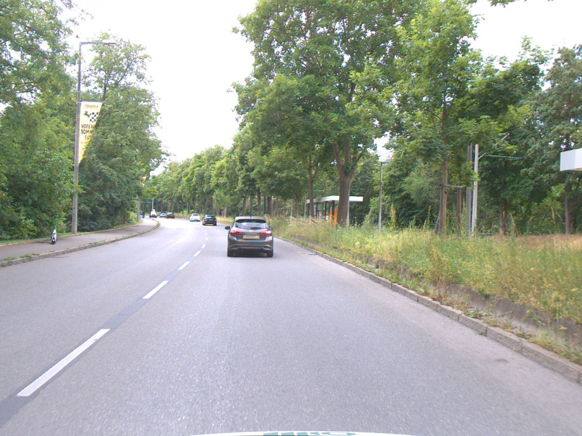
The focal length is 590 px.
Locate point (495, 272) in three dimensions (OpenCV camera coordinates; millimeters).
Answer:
(3113, 792, 9022)

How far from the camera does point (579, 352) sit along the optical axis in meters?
6.05

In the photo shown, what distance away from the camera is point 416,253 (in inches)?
525

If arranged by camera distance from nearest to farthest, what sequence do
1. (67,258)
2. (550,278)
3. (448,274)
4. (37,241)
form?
(550,278) → (448,274) → (67,258) → (37,241)

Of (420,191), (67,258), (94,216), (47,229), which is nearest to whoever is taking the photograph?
(67,258)

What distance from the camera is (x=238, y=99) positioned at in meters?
27.6

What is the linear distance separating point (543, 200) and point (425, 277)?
35.0 meters

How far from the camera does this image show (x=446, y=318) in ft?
30.3

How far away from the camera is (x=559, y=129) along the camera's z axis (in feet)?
126

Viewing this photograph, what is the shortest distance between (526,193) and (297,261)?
90.1 feet

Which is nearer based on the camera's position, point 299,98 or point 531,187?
point 299,98

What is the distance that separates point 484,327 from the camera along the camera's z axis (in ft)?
26.7

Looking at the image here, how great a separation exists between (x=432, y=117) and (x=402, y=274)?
4.43 meters

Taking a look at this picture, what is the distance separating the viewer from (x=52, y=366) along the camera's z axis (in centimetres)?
606

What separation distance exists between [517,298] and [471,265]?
6.66 feet

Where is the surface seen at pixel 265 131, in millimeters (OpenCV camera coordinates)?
(-1186, -3783, 26968)

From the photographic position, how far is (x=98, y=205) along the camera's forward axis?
3868 cm

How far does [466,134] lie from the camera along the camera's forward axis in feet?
46.0

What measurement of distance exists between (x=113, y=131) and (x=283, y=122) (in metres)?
18.2

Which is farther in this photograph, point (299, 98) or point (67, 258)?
point (299, 98)

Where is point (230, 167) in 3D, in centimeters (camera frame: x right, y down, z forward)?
(-800, -635, 7685)

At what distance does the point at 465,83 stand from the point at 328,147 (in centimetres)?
1720

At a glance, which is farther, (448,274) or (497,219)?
(497,219)
